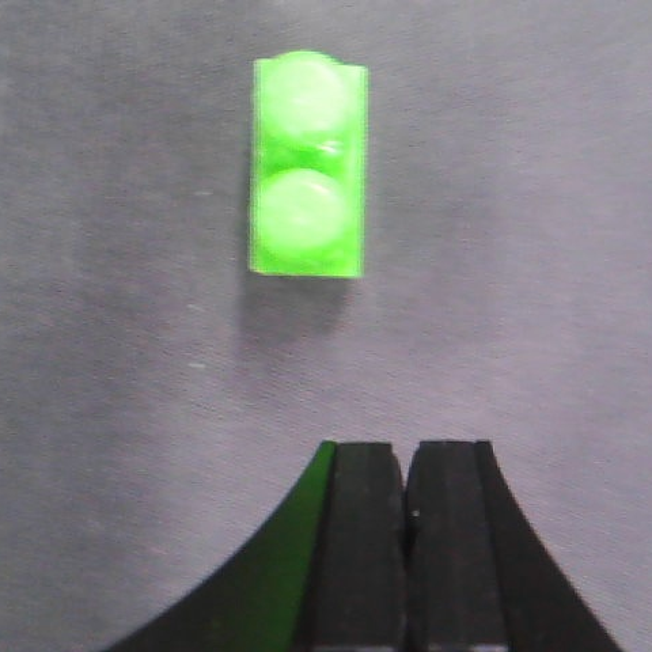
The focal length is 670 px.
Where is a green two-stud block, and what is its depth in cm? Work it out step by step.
Position in the image: (309, 165)
Endpoints: (305, 275), (311, 51)
Size in pixels = √((311 − 305)² + (275 − 51)²) = 224 px
Actual size ≈ 6.4 cm
Distance = focal length × actual size / size in pixels = 670 × 6.4 / 224 = 19.1 cm
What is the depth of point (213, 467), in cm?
22.5
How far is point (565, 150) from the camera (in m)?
0.227
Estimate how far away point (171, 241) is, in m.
0.219
